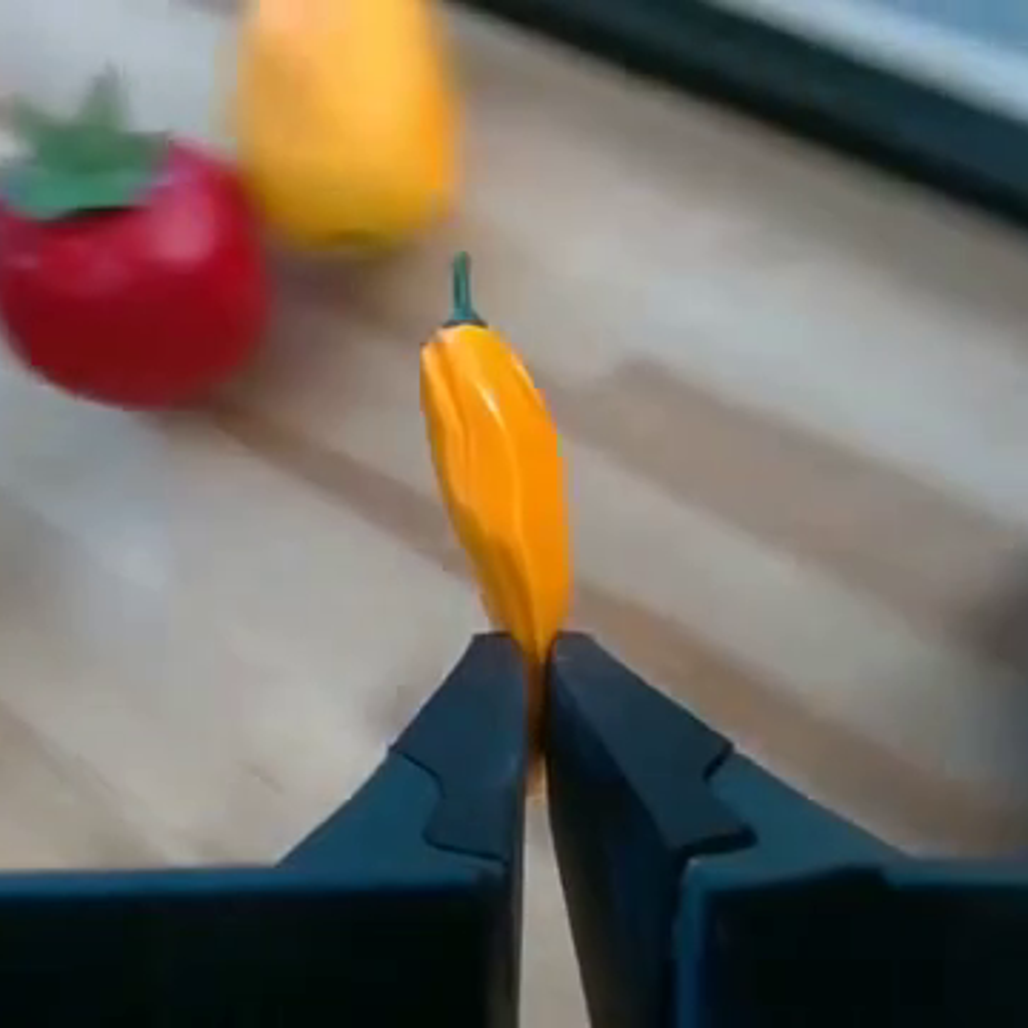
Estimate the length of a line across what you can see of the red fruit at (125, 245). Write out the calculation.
Actual span ≈ 6.1 cm
Edges: (32, 366), (199, 152)
Span in pixels = √((199 − 32)² + (366 − 152)²) = 271 px
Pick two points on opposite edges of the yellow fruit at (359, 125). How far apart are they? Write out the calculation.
Actual span ≈ 5.3 cm
Edges: (235, 125), (458, 125)
Span in pixels = 458 − 235 = 223 px
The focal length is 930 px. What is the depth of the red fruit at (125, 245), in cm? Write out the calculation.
Depth = focal length × actual span ÷ span in pixels = 930 × 6.1 ÷ 271 = 20.9 cm
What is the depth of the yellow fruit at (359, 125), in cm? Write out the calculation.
Depth = focal length × actual span ÷ span in pixels = 930 × 5.3 ÷ 223 = 22.1 cm
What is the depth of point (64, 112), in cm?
28.3
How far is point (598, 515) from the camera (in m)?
0.225
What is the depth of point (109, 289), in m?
0.196
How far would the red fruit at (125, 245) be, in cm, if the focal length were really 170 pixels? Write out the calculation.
Depth = focal length × actual span ÷ span in pixels = 170 × 6.1 ÷ 271 = 3.8 cm
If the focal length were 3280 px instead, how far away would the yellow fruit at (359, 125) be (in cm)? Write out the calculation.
Depth = focal length × actual span ÷ span in pixels = 3280 × 5.3 ÷ 223 = 78.0 cm
